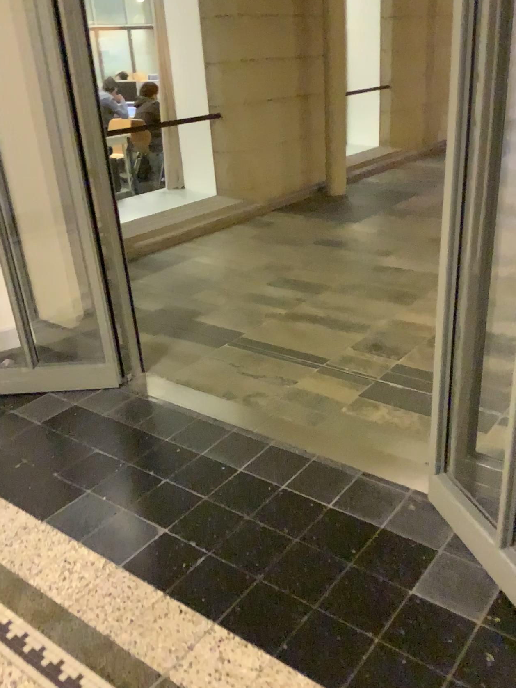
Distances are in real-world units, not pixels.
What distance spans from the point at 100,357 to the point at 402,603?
6.19ft

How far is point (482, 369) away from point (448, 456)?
0.56m

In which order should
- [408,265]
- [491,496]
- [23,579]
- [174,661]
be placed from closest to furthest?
[174,661] → [491,496] → [23,579] → [408,265]

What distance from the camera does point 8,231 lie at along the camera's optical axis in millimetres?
3009

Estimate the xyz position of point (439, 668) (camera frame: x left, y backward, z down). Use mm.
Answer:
(-458, -1624, 819)

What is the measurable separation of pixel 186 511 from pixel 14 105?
246cm

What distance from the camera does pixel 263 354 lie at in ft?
11.2

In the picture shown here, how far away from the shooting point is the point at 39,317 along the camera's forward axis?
3824mm

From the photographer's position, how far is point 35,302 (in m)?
3.82

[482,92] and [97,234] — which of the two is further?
[97,234]

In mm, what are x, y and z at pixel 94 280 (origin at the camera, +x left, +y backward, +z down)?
(760, -3040, -295)

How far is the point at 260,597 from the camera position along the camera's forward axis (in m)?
1.89

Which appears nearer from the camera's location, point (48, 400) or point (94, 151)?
point (94, 151)

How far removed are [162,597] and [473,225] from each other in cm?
143

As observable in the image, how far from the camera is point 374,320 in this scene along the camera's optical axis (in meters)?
3.72

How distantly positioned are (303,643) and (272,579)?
0.83ft

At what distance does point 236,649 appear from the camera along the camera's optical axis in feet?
5.67

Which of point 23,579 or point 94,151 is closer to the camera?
point 23,579

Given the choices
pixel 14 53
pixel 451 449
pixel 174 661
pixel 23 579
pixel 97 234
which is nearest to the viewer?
pixel 174 661

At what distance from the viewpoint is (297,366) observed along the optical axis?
325cm

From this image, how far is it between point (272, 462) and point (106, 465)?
2.17 ft

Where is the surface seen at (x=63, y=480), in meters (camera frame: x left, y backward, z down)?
(0.75, -2.51, 0.53)

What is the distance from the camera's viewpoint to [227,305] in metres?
4.14
